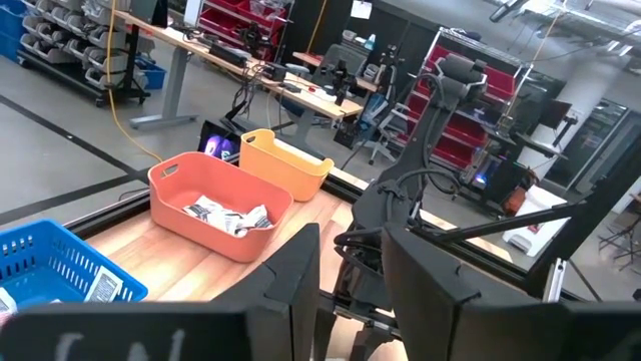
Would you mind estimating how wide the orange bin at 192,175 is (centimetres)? 19.8cm.
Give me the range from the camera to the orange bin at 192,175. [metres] 0.567m.
